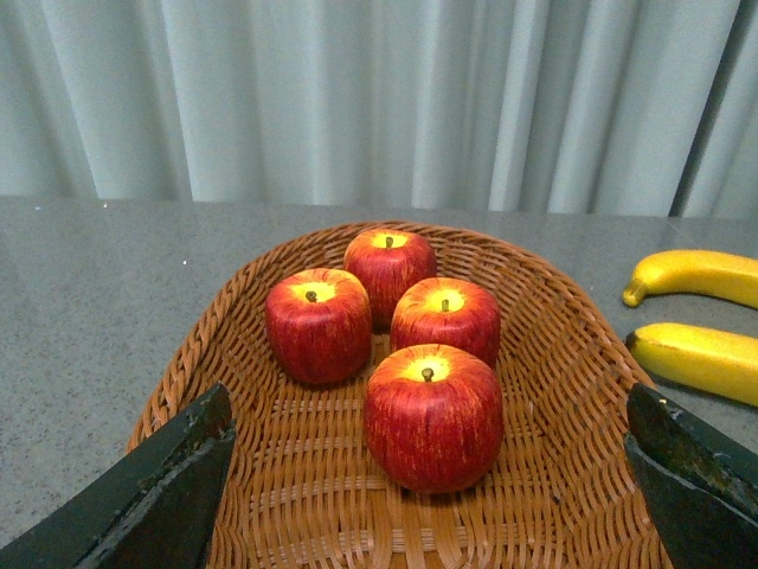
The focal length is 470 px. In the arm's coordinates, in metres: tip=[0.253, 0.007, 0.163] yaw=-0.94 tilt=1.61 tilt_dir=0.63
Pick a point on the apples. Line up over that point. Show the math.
Apples: at (435, 413)
Spot straight below the gripper: below the picture
Offset right in the picture ≈ 0.019 m
Offset up in the picture ≈ 0.082 m
Picture right, in the arm's axes = (cos(yaw), sin(yaw)) = (cos(-0.94), sin(-0.94)) = (0.590, -0.808)
Picture up, in the arm's axes = (-sin(yaw), cos(yaw)) = (0.808, 0.590)
Move = offset right × picture right + offset up × picture up = 0.019 × (0.590, -0.808) + 0.082 × (0.808, 0.590) = (0.077, 0.033) m
Goal = tip + move = (0.253, 0.007) + (0.077, 0.033) = (0.330, 0.040) m
Length of the move = √(0.077² + 0.033²) = 0.084 m
Lined up already (within 0.02 m)? 0.084 ≥ 0.02, so no
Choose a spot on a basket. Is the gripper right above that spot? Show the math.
Basket: at (569, 357)
Spot straight below the gripper: below the picture
Offset right in the picture ≈ 0.108 m
Offset up in the picture ≈ 0.154 m
Picture right, in the arm's axes = (cos(yaw), sin(yaw)) = (cos(-0.94), sin(-0.94)) = (0.590, -0.808)
Picture up, in the arm's axes = (-sin(yaw), cos(yaw)) = (0.808, 0.590)
Move = offset right × picture right + offset up × picture up = 0.108 × (0.590, -0.808) + 0.154 × (0.808, 0.590) = (0.188, 0.004) m
Goal = tip + move = (0.253, 0.007) + (0.188, 0.004) = (0.441, 0.011) m
Length of the move = √(0.188² + 0.004²) = 0.188 m
Lined up (within 0.02 m)? 0.188 ≥ 0.02, so no
